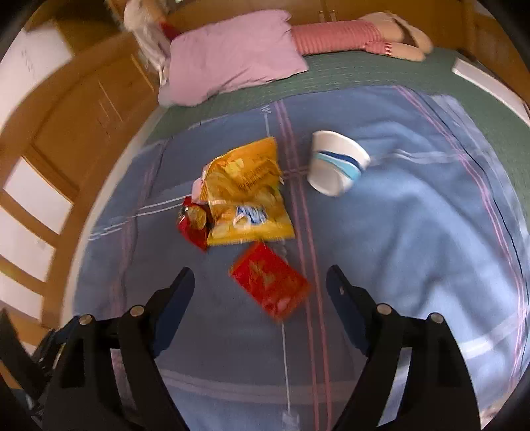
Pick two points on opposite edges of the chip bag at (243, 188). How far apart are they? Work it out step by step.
Real size: about 12.1 cm
Edges: (237, 148), (251, 240)
Apparent size = sqrt((251 - 237)^2 + (240 - 148)^2) = 93 px
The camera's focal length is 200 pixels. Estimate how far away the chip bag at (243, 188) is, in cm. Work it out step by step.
Depth = focal length * real size / apparent size = 200 * 12.1 / 93 = 26.0 cm
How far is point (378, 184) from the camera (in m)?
0.26
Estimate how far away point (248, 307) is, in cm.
23.4
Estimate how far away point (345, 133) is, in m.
0.34
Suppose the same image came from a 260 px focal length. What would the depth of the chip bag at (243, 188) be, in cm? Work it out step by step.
Depth = focal length * real size / apparent size = 260 * 12.1 / 93 = 33.8 cm
